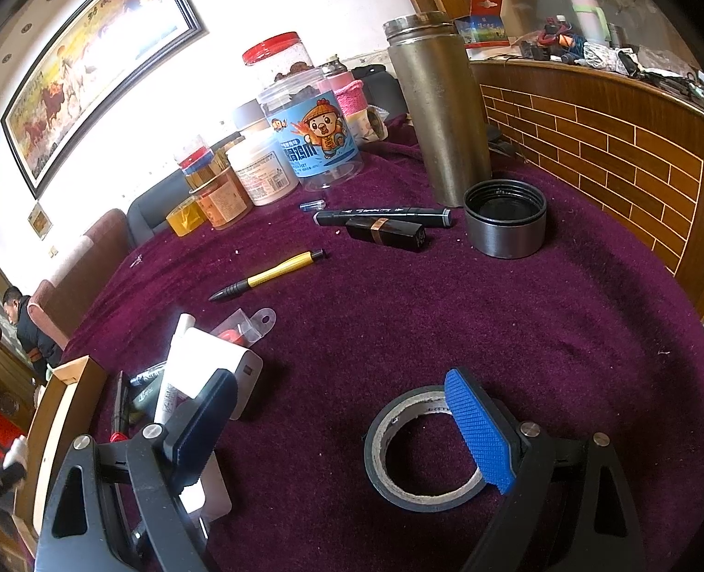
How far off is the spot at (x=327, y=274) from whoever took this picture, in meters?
I'd estimate 0.237 m.

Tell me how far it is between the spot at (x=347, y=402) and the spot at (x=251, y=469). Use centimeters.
That's roughly 7.0 cm.

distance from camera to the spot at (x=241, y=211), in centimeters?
41.9 cm.

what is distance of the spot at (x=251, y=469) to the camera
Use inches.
5.1 in, roughly.

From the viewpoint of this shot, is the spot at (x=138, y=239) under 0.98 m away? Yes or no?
no

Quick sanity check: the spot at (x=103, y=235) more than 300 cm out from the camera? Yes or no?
no

